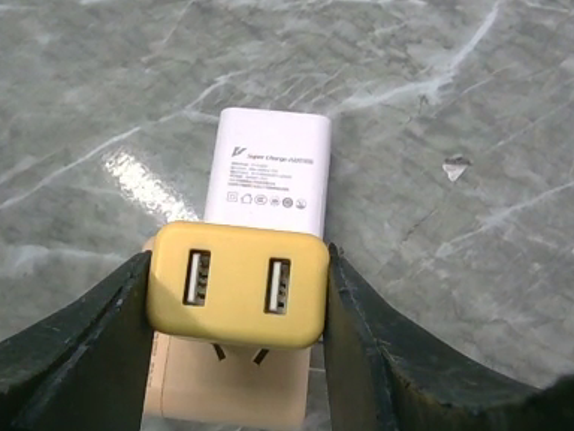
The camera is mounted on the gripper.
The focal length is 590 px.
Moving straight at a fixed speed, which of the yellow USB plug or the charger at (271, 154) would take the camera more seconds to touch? The charger
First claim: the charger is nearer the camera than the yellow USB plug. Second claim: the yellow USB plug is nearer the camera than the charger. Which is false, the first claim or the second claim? The first claim
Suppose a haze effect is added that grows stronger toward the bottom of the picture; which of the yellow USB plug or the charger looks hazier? The yellow USB plug
